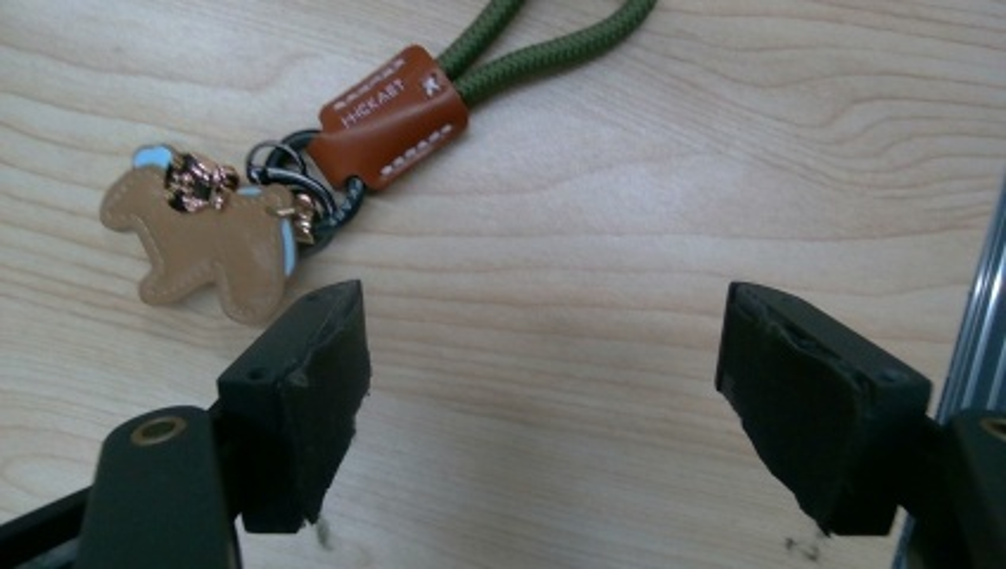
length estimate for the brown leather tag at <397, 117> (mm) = 38
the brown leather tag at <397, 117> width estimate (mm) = 24
